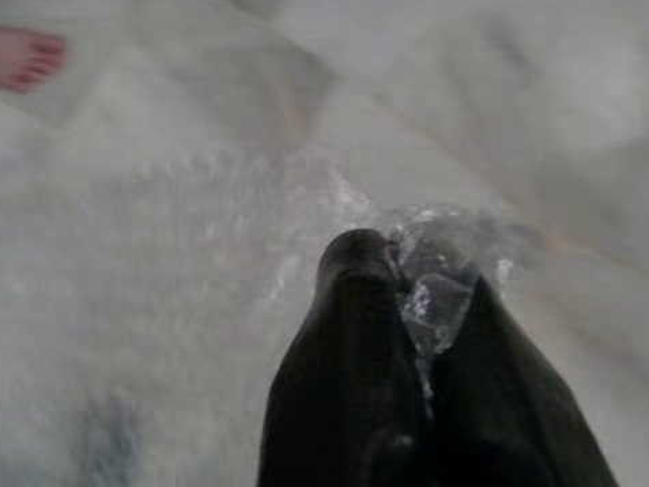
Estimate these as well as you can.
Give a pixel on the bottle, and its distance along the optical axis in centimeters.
not in view
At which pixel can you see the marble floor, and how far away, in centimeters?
<578, 67>, 78.1 centimeters
